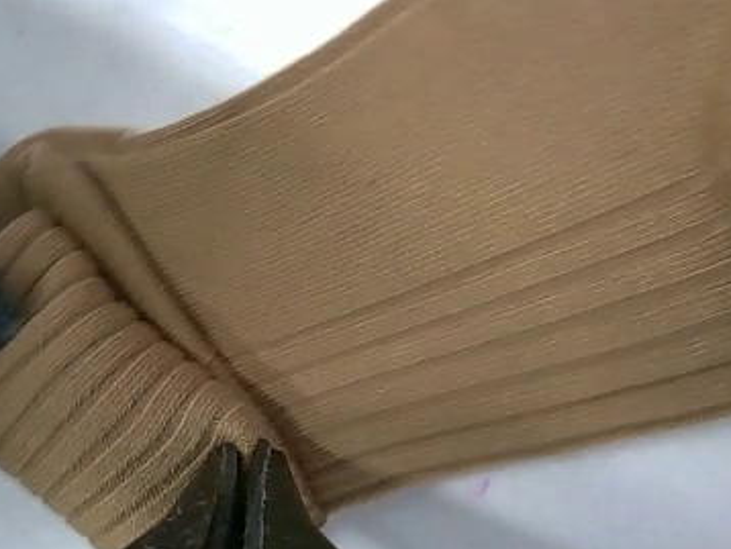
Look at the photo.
Along the approach direction, how far is the brown sock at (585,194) past the fingertips?
21 millimetres.
Where is the brown sock left-right relative to the gripper fingers, and how far?
Right: 53 millimetres.
